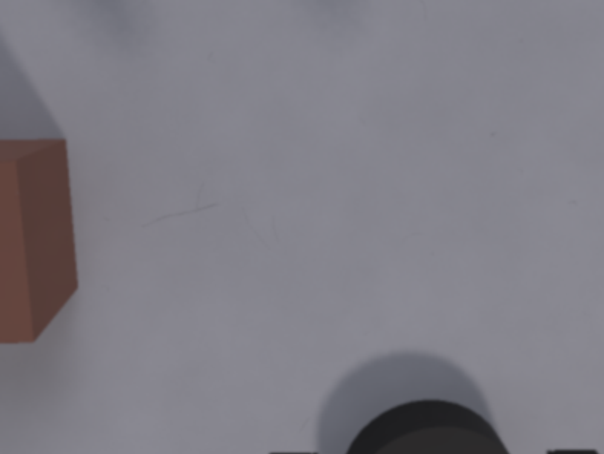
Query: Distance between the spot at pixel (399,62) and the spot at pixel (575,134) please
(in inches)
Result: 2.4 in
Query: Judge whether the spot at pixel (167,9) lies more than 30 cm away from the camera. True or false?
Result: False
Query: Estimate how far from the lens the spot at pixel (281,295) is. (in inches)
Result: 9.2 in
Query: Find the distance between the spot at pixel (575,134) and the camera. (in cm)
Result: 22.7 cm
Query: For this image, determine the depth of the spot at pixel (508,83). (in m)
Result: 0.223 m
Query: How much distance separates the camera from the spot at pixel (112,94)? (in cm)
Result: 21.8 cm
